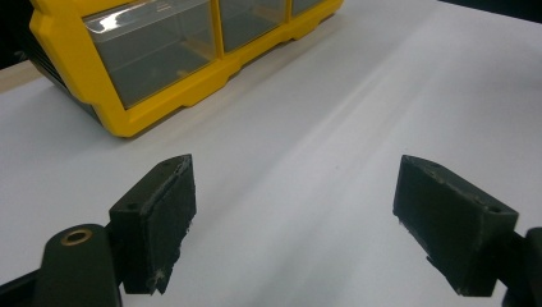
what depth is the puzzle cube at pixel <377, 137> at I can't see the puzzle cube here.
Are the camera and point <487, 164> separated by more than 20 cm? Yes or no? Yes.
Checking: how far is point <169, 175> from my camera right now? Approximately 8 cm.
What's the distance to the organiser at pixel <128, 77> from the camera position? Approximately 23 cm.
